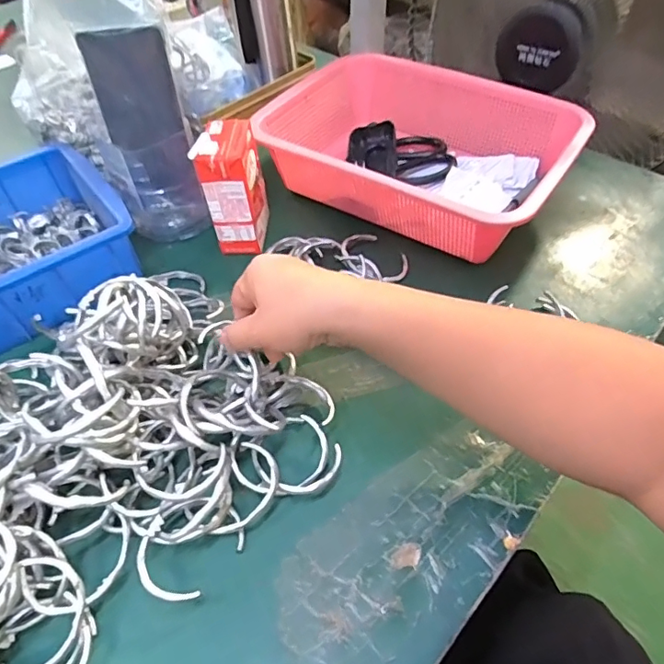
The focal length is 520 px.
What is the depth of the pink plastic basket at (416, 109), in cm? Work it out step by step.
Opposite edges: (285, 92), (550, 196)
Real size ≈ 29.9 cm
Apparent size = sqrt((550 - 285)^2 + (196 - 92)^2) = 285 px
Depth = focal length * real size / apparent size = 520 * 29.9 / 285 = 54.6 cm
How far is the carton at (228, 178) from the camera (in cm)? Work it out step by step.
Opposite edges: (212, 121), (257, 254)
Real size ≈ 13.5 cm
Apparent size = sqrt((257 - 212)^2 + (254 - 121)^2) = 140 px
Depth = focal length * real size / apparent size = 520 * 13.5 / 140 = 50.1 cm
